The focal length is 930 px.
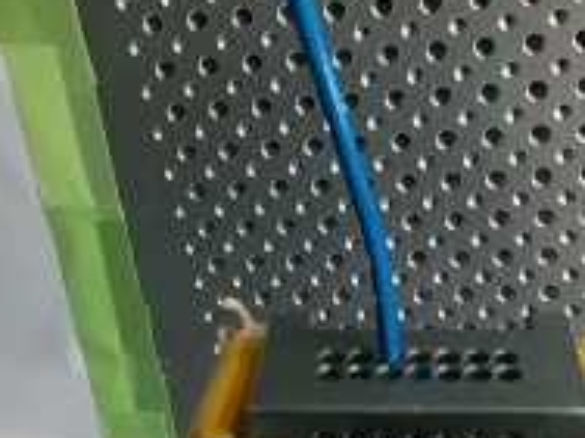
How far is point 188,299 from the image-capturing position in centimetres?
48.0

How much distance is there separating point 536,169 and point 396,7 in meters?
0.092

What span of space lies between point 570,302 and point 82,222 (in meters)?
0.238

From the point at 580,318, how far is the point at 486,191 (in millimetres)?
79

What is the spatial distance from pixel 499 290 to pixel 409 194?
0.212ft

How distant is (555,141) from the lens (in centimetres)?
38.8

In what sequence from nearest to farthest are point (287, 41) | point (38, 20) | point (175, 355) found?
point (287, 41), point (38, 20), point (175, 355)

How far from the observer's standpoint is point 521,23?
368 millimetres

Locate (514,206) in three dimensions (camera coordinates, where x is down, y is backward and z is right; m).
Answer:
(-0.006, -0.407, 0.098)

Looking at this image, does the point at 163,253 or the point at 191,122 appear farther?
the point at 163,253

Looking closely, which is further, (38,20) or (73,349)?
(73,349)

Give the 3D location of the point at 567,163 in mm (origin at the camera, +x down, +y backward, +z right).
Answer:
(-24, -391, 118)

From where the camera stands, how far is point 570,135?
1.262ft

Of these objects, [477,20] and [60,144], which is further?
[60,144]

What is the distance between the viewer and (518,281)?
0.425 meters

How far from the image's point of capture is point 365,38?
1.274 feet

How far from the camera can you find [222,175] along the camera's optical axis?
0.438 meters

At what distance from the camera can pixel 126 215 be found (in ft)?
1.521

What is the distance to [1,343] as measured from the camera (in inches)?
21.02

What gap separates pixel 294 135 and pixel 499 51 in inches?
3.89

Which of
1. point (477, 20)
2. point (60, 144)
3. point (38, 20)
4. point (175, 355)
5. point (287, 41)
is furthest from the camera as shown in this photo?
point (175, 355)

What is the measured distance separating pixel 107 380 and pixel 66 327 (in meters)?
0.037

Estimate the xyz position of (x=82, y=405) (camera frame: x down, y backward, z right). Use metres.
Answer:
(0.104, -0.537, -0.115)
